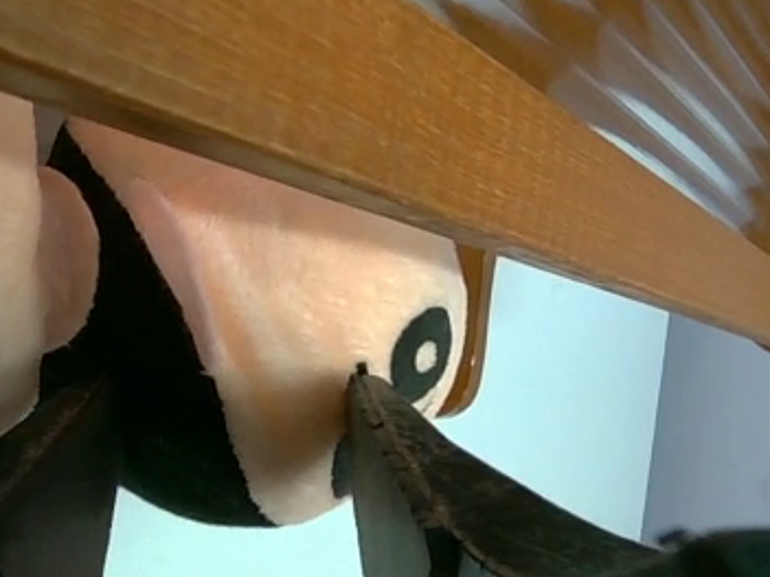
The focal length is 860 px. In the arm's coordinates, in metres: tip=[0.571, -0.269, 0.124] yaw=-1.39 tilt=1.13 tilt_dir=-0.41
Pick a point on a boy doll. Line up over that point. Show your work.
Boy doll: pixel (262, 295)
Spot straight below the gripper: (233, 388)
Error right in the picture ~ -0.011 m, ignoring height (the point only appears right of the landing spot because of the viewpoint)
Error up in the picture ~ 0.017 m
Picture right, in the arm's axes = (cos(yaw), sin(yaw)) = (cos(-1.39), sin(-1.39)) = (0.180, -0.984)
Picture up, in the arm's axes = (-sin(yaw), cos(yaw)) = (0.984, 0.180)
Move = error right * picture right + error up * picture up = -0.011 * (0.180, -0.984) + 0.017 * (0.984, 0.180) = (0.015, 0.014) m
Goal = tip + move = (0.571, -0.269) + (0.015, 0.014) = (0.586, -0.255) m
Distance to move = sqrt(0.015**2 + 0.014**2) = 0.021 m
Lined up to begin with (within 0.02 m)? 0.021 >= 0.02, so no
